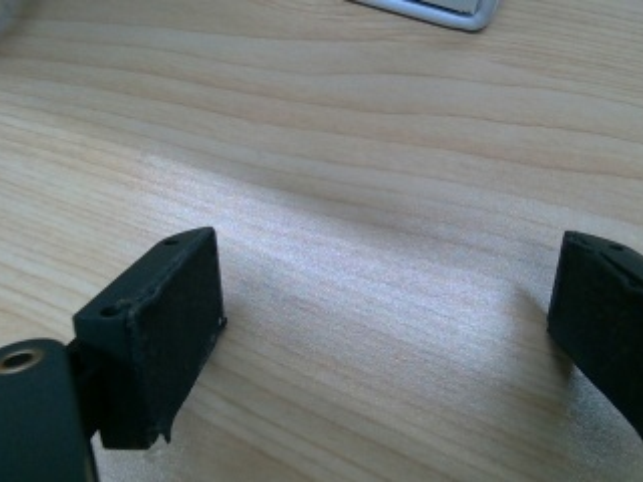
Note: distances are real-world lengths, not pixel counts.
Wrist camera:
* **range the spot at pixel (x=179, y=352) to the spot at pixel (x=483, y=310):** 6.9cm
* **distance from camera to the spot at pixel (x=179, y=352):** 7.3cm
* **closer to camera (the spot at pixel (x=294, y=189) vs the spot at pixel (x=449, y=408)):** the spot at pixel (x=449, y=408)
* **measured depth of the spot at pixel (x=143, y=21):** 15.6cm
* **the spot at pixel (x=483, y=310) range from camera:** 10.2cm
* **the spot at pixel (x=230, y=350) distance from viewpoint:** 10.2cm
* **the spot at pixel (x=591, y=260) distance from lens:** 7.4cm
